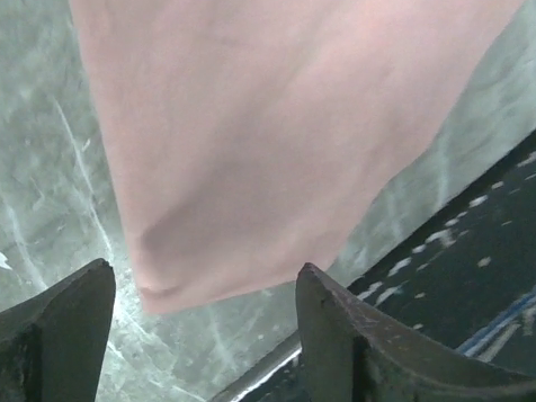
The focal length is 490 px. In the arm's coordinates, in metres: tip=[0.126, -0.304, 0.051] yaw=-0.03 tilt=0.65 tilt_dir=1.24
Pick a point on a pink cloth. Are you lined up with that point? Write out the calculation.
Pink cloth: pixel (282, 53)
Spot straight below the gripper: (184, 230)
Offset right in the picture ≈ 0.035 m
Offset up in the picture ≈ 0.065 m
Picture right, in the arm's axes = (cos(yaw), sin(yaw)) = (cos(-0.03), sin(-0.03)) = (1.000, -0.030)
Picture up, in the arm's axes = (-sin(yaw), cos(yaw)) = (0.030, 1.000)
Move = offset right × picture right + offset up × picture up = 0.035 × (1.000, -0.030) + 0.065 × (0.030, 1.000) = (0.037, 0.064) m
Goal = tip + move = (0.126, -0.304) + (0.037, 0.064) = (0.163, -0.240) m
Distance to move = √(0.037² + 0.064²) = 0.074 m
Lined up (within 0.02 m)? 0.074 ≥ 0.02, so no
